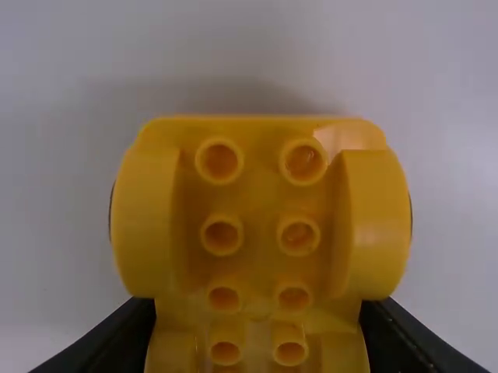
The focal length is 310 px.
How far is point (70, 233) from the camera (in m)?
0.104
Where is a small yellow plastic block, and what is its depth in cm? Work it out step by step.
Pixel: (258, 225)
Edges: (113, 244), (408, 244)
Size in pixels = 408 − 113 = 295 px
True size ≈ 6.0 cm
Distance = focal length × true size / size in pixels = 310 × 6.0 / 295 = 6.3 cm
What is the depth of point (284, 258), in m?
0.068
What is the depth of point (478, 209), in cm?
10.5
